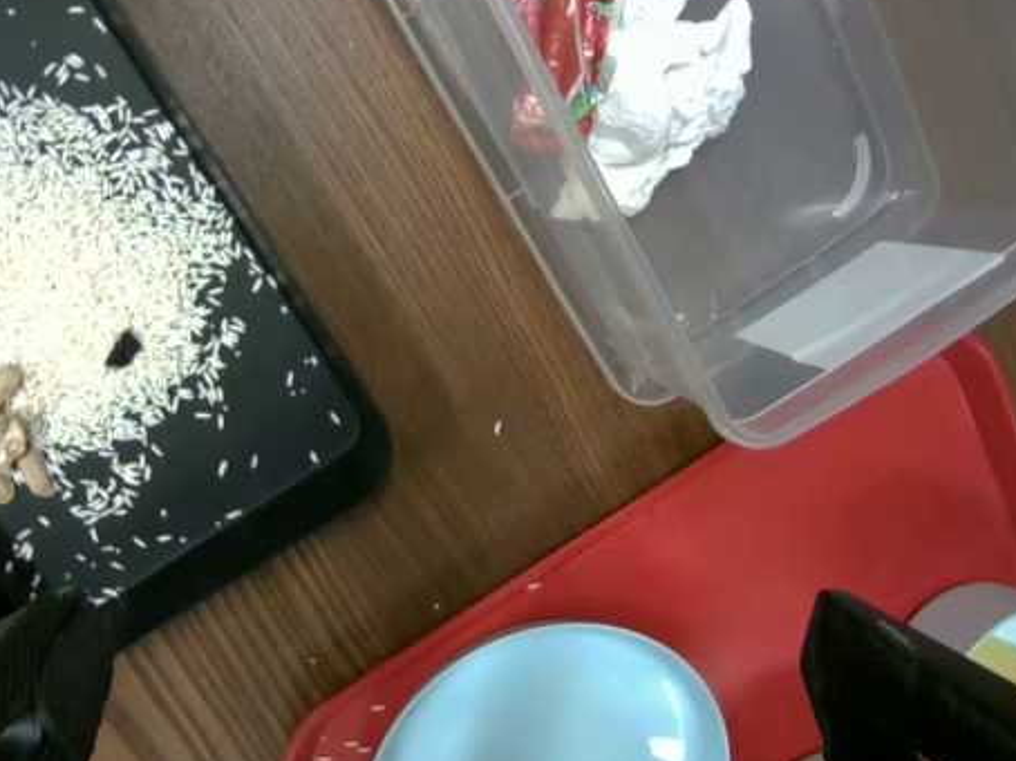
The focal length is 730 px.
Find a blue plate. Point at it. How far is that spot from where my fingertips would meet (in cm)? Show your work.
Where the fingertips would meet: pixel (449, 629), depth ≈ 9.5 cm
Blue plate: pixel (574, 697), depth ≈ 36.3 cm
Forward = object depth − fingertip depth = 36.3 − 9.5 = 26.8 cm
Right of the fingertips ≈ 6.0 cm
Down from the fingertips ≈ 12.9 cm
Distance = √(forward² + right² + down²) = √(26.8² + 6.0² + 12.9²) = 30.3 cm
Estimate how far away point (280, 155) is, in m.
0.298
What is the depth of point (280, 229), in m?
0.303
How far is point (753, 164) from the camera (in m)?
0.333
